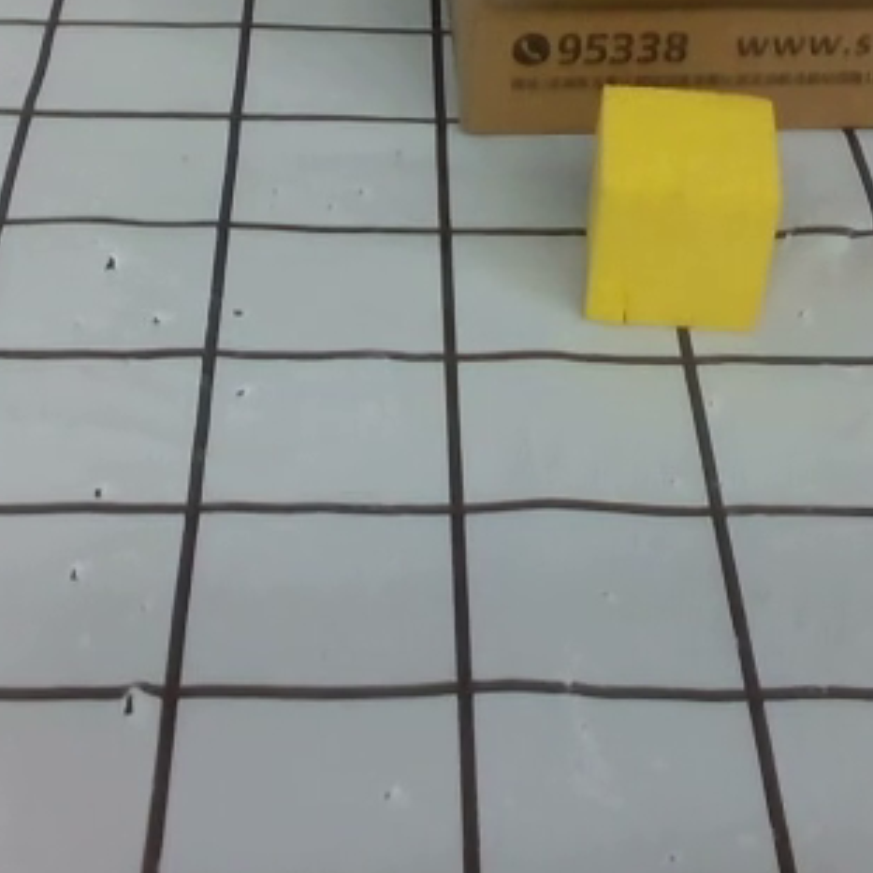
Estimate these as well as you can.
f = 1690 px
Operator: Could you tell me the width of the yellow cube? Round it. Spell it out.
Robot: four centimetres
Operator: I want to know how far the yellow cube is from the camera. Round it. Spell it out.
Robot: thirty-four centimetres
